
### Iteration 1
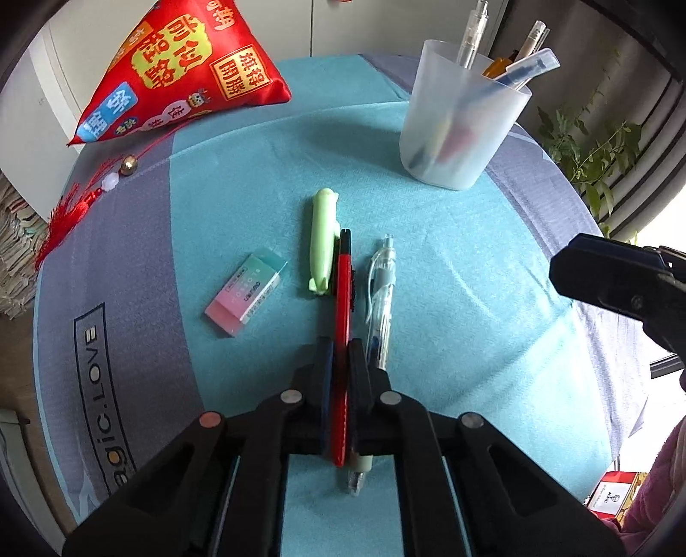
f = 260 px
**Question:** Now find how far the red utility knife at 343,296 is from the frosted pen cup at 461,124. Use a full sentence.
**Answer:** The estimated distance from the red utility knife at 343,296 to the frosted pen cup at 461,124 is 0.123 m.

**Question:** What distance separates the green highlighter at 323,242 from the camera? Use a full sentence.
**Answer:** From where the picture was taken, the green highlighter at 323,242 is about 0.141 m away.

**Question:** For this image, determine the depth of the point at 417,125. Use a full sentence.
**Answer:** Relative to the camera, the point at 417,125 sits at a depth of 0.149 m.

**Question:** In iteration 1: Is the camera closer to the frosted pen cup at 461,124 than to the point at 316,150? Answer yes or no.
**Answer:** Yes.


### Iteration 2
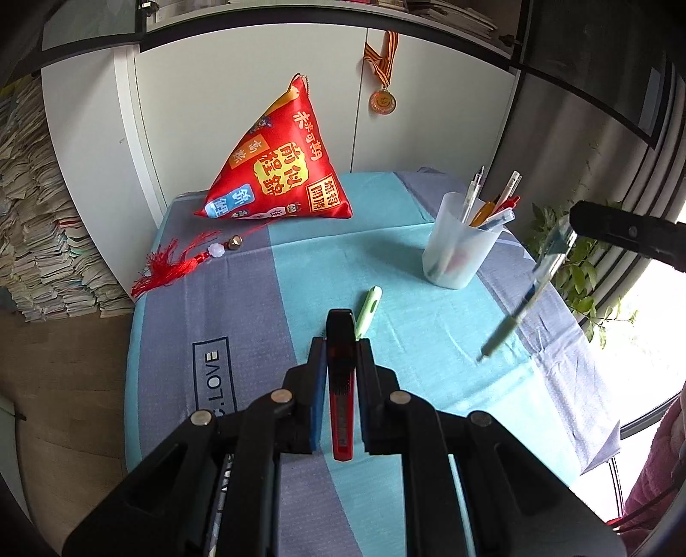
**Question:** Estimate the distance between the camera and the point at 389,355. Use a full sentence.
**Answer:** Relative to the camera, the point at 389,355 sits at a depth of 0.243 m.

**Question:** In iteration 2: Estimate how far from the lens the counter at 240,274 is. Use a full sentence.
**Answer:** Along the camera's viewing axis, the counter at 240,274 is 0.289 m out.

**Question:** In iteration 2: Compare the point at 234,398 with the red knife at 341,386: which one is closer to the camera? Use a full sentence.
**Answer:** Of the point at 234,398 and the red knife at 341,386, the lower depth value goes to the red knife at 341,386.

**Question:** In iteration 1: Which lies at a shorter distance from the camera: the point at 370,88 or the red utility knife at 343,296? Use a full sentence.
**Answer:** In the depth comparison of the point at 370,88 and the red utility knife at 343,296, the closer one is the red utility knife at 343,296.

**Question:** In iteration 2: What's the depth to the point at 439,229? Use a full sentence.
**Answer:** The camera is separated from the point at 439,229 by 0.271 m.

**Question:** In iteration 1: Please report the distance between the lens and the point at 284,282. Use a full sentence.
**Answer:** Looking through the camera, the point at 284,282 is about 0.139 m away.

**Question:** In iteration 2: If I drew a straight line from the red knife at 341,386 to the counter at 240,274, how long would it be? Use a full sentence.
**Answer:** Taking depth into account, the red knife at 341,386 and the counter at 240,274 are 0.216 m apart.

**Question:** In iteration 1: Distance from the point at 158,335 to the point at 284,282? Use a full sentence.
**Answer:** The real-world distance between the point at 284,282 and the point at 158,335 is approximately 0.081 m.

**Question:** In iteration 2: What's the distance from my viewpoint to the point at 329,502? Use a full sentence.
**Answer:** The range from the camera to the point at 329,502 is 0.150 m.

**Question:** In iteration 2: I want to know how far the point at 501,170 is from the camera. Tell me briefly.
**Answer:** The depth of the point at 501,170 is 0.805 m.

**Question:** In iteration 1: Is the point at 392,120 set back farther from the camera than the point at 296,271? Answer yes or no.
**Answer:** Yes.

